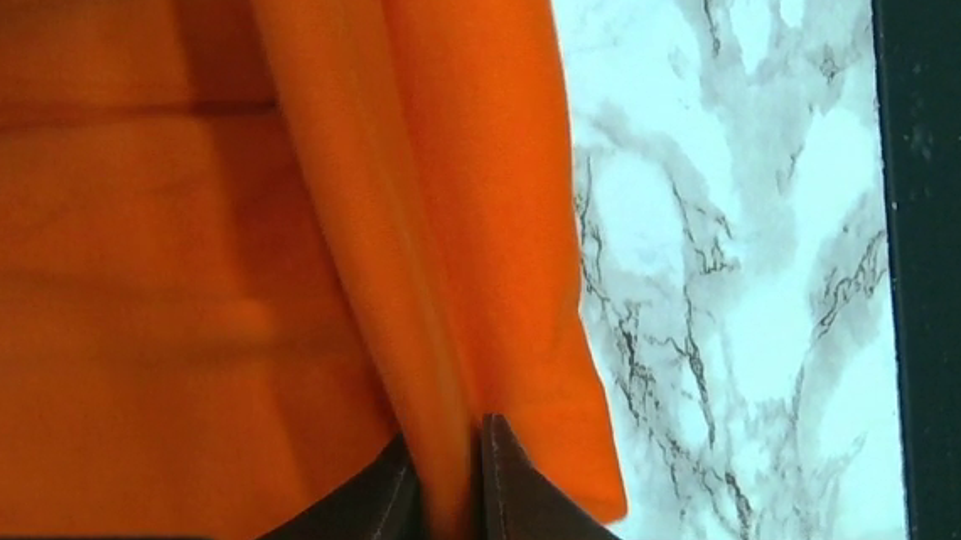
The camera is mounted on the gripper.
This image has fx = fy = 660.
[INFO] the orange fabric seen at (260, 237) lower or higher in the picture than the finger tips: higher
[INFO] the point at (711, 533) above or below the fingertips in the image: below
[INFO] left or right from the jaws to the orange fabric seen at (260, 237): left
